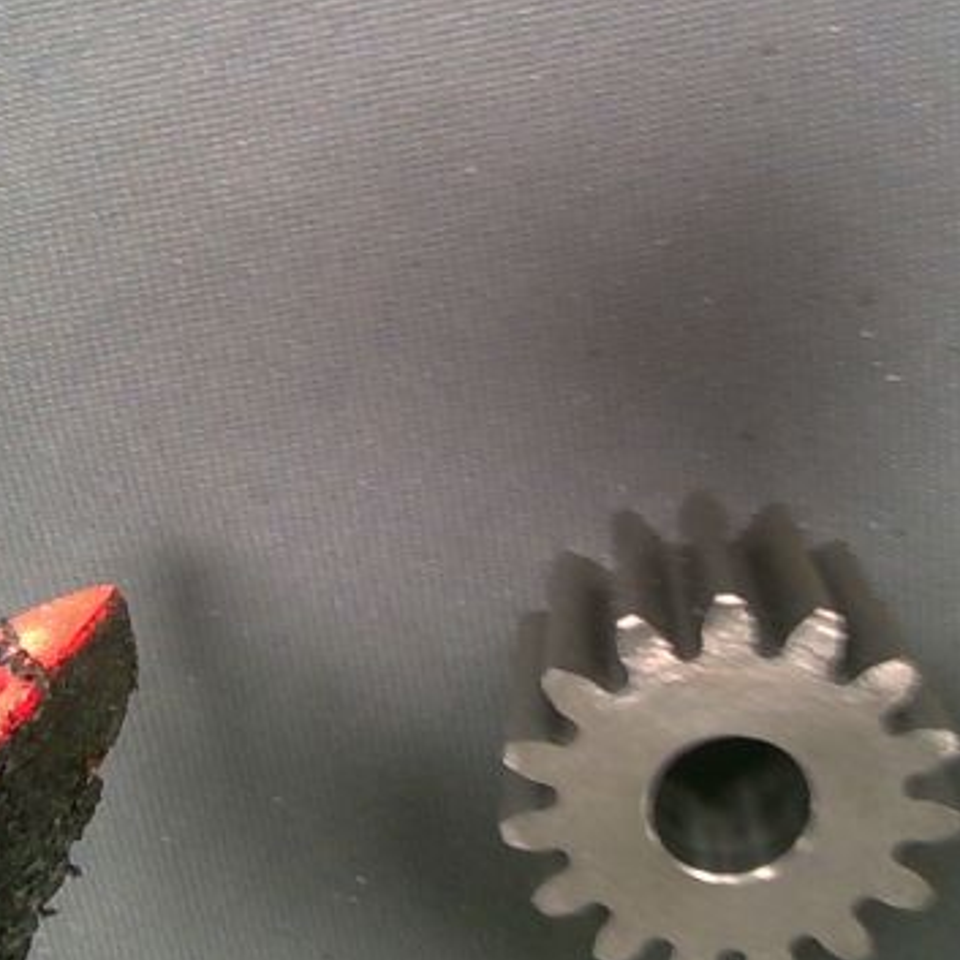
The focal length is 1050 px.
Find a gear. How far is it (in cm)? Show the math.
Pixel: (722, 822)
Edges: (595, 563), (819, 942)
Apparent span = sqrt((819 - 595)**2 + (942 - 563)**2) = 440 px
Physical span ~ 4.3 cm
Distance = focal length * physical span / apparent span = 1050 * 4.3 / 440 = 10.3 cm
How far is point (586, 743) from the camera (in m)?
0.096
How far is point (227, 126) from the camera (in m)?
0.107
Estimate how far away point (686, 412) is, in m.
0.114
